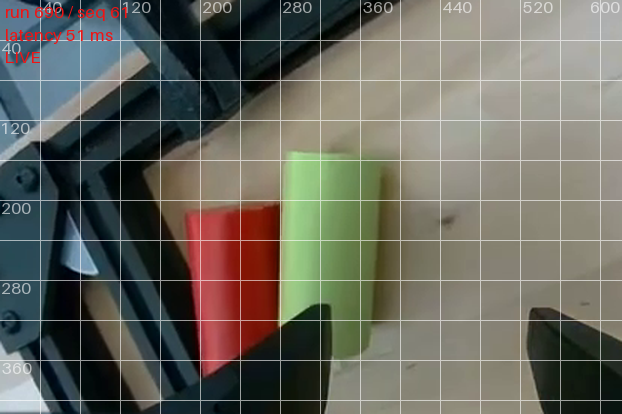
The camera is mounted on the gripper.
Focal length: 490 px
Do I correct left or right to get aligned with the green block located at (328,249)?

Left.

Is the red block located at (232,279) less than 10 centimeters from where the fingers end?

Yes.

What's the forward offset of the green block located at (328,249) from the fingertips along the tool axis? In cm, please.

Around 3.7 centimeters.

